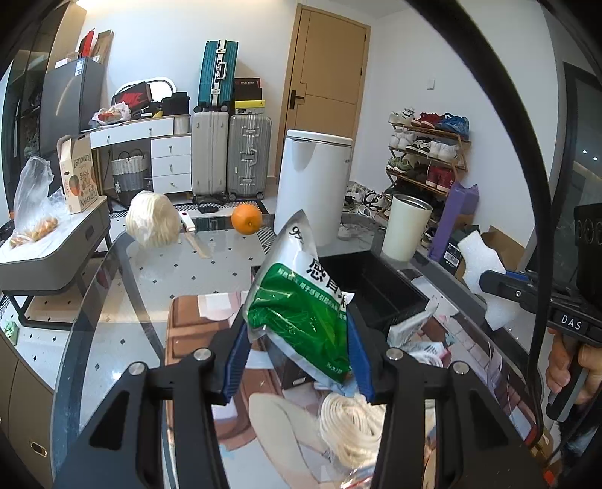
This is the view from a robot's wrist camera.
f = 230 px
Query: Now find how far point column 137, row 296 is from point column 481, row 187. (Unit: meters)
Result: I get 1.866 m.
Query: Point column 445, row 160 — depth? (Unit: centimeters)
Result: Looks like 124.2 cm.
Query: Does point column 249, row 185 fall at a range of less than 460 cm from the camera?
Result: yes
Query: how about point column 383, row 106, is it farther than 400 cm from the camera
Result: no
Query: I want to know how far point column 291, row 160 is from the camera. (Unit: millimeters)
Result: About 405 mm.
